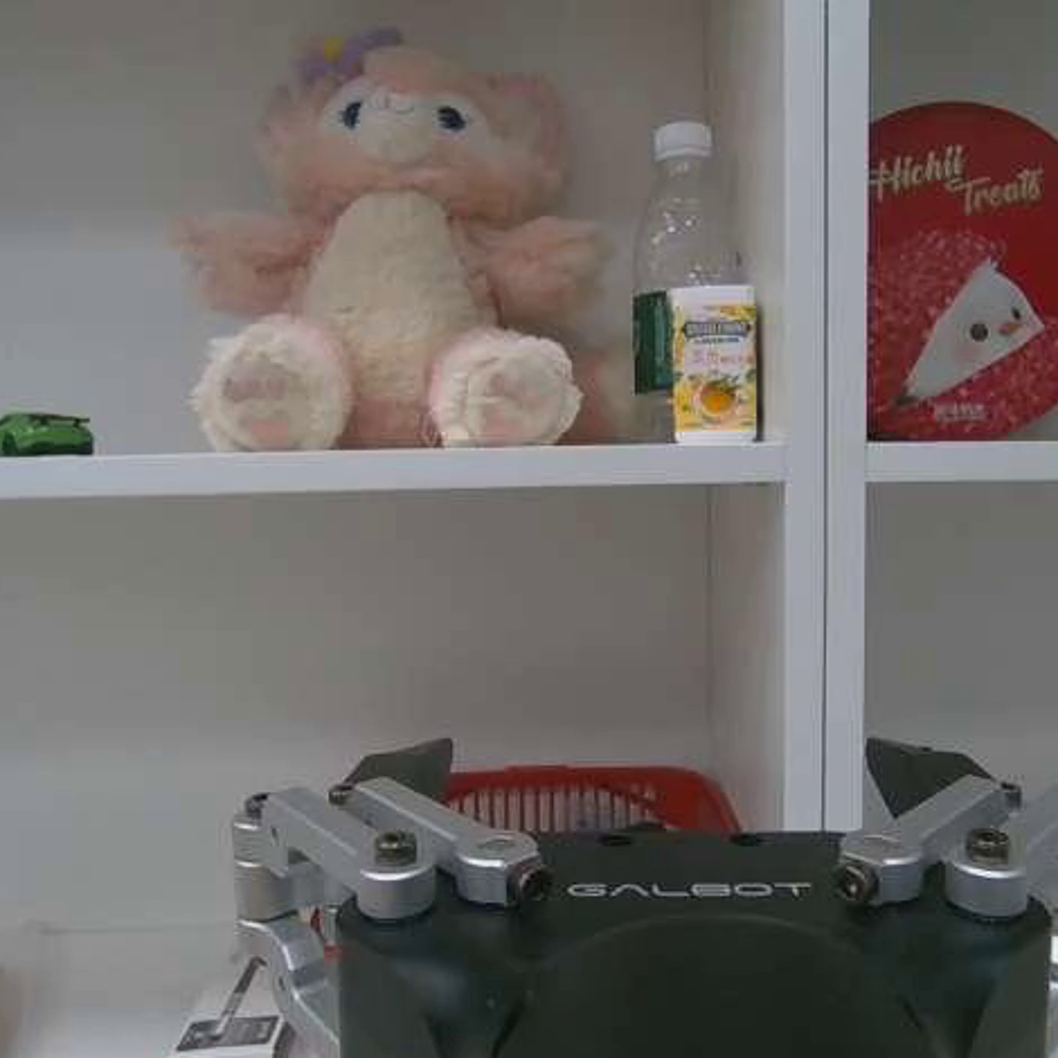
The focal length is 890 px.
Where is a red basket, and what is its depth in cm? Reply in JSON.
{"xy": [534, 798], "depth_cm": 64.3}
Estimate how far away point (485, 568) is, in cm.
64.0
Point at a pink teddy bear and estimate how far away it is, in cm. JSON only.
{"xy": [399, 287], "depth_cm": 49.4}
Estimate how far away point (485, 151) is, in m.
0.52
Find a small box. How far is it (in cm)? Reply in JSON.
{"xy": [235, 1036], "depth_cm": 48.9}
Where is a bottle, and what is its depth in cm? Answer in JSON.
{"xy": [685, 241], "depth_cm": 48.5}
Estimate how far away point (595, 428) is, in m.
0.54
